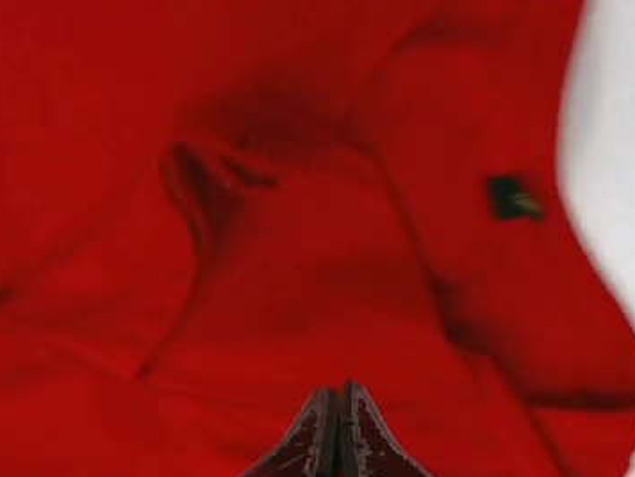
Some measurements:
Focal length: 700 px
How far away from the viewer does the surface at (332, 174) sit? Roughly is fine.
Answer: That's 24 centimeters.
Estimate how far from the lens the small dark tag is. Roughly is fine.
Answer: 22 centimeters or so.
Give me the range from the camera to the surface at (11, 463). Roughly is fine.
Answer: Close to 32 centimeters.
